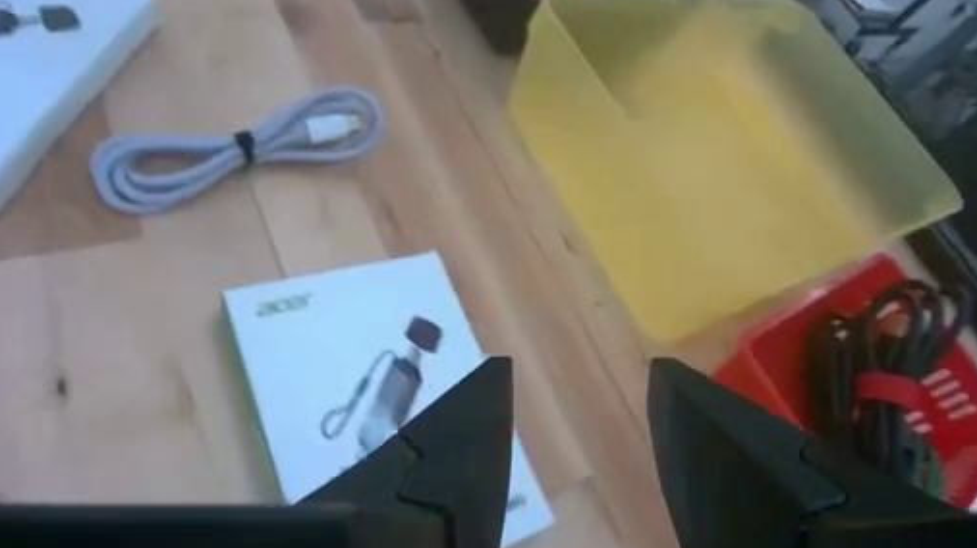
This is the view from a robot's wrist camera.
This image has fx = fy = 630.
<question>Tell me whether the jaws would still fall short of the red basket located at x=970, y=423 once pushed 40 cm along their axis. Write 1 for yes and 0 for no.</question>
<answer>0</answer>
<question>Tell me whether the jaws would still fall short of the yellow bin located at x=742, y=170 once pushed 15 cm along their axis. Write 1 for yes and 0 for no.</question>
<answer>1</answer>
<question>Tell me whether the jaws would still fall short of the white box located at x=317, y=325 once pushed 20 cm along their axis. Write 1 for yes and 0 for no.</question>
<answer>0</answer>
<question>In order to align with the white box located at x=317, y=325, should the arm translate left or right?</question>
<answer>My answer: left.</answer>
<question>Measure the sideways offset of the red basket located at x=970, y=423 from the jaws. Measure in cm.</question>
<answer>It's 22.3 cm right.</answer>
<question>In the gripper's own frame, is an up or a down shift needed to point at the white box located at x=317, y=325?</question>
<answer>You'd move down.</answer>
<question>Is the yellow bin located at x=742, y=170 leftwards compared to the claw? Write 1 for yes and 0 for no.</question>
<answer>0</answer>
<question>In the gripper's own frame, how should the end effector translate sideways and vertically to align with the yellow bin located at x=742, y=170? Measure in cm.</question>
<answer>You'd move 13.9 cm right and 3.1 cm down.</answer>
